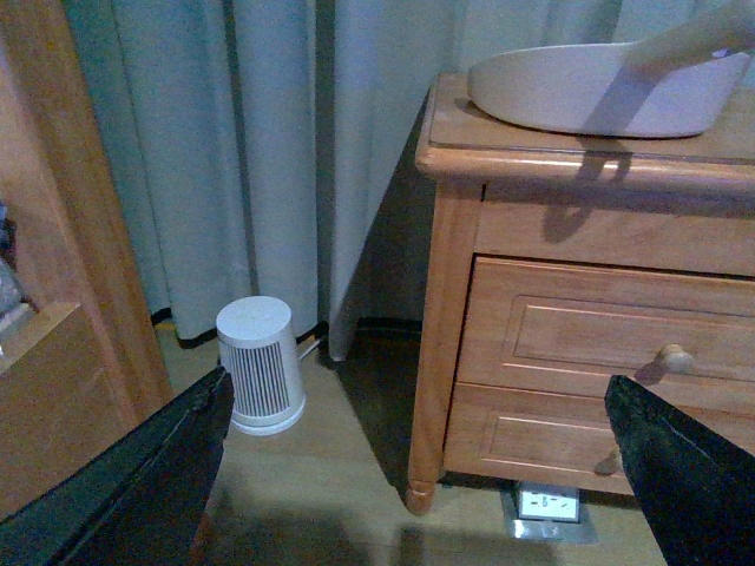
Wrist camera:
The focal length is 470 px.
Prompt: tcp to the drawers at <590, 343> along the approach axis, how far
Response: 261 millimetres from the fingertips.

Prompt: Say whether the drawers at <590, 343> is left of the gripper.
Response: No

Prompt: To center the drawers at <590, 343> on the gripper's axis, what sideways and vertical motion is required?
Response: Shift 182 millimetres right and 182 millimetres down.

